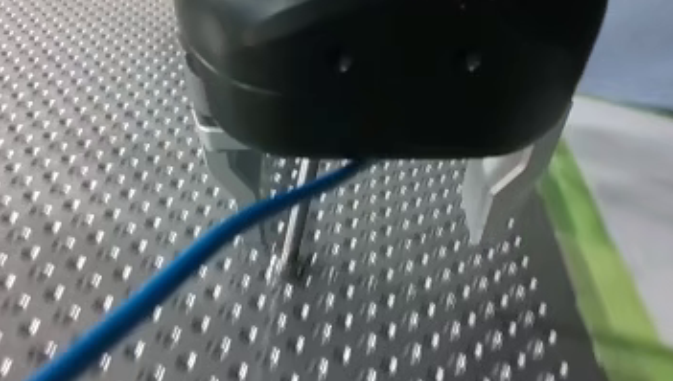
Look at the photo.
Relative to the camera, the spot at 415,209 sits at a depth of 35.6 centimetres.
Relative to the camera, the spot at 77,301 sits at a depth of 23.3 centimetres.
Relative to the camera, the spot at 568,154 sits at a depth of 49.5 centimetres.
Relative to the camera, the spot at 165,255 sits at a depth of 26.9 centimetres.
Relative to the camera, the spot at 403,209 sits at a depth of 35.4 centimetres.
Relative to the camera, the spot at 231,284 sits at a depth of 26.2 centimetres.
